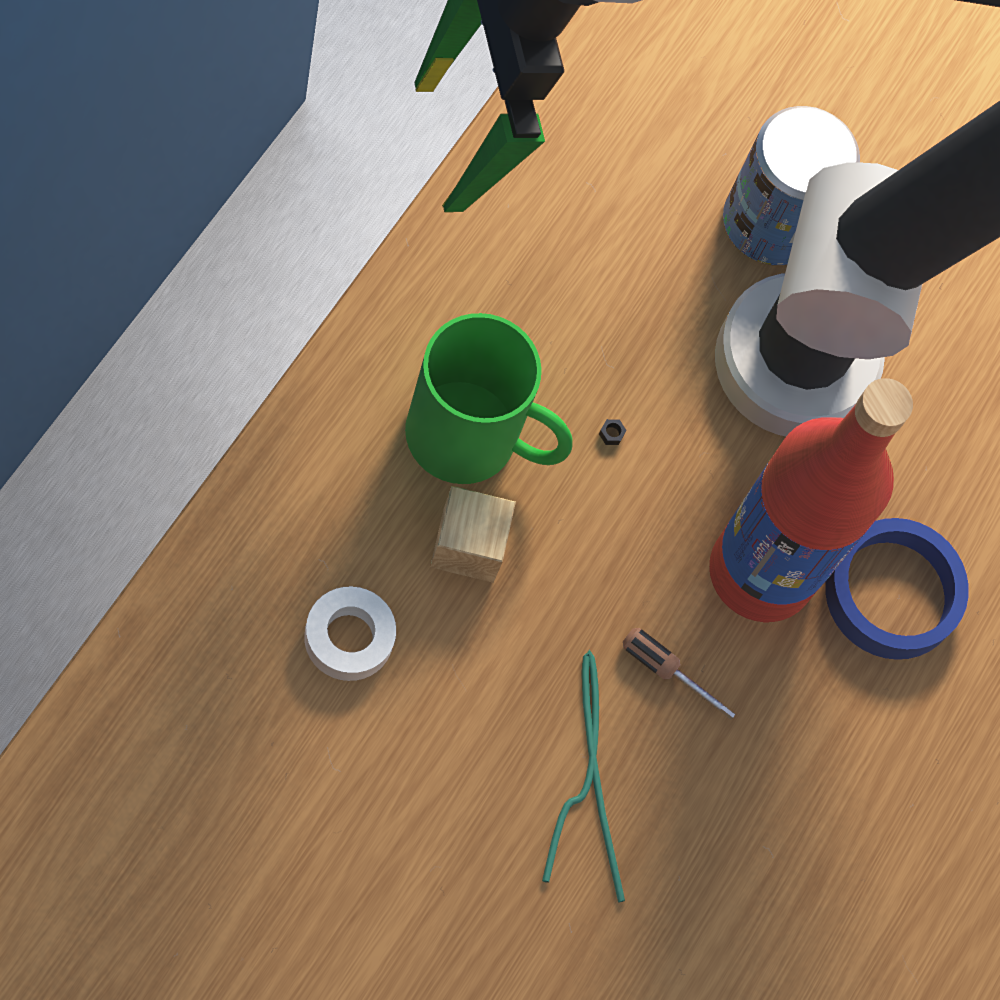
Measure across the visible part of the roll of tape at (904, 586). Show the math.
Real size ≈ 9.9 cm
Edge pixels: (856, 645), (944, 538)
Size in the image = sqrt((944 - 856)^2 + (645 - 538)^2) = 139 px
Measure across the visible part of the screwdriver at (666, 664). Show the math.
Real size ≈ 8.9 cm
Edge pixels: (628, 635), (732, 716)
Size in the image = sqrt((732 - 628)^2 + (716 - 635)^2) = 132 px
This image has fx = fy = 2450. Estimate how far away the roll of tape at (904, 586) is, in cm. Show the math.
Depth = focal length * real size / size in the image = 2450 * 9.9 / 139 = 174.5 cm
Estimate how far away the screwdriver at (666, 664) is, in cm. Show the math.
Depth = focal length * real size / size in the image = 2450 * 8.9 / 132 = 165.2 cm
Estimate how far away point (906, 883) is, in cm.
163.5
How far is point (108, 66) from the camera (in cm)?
204.0
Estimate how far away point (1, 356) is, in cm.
223.8
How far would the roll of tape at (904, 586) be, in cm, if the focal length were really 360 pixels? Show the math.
Depth = focal length * real size / size in the image = 360 * 9.9 / 139 = 25.6 cm
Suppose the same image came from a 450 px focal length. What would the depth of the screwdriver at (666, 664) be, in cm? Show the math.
Depth = focal length * real size / size in the image = 450 * 8.9 / 132 = 30.3 cm
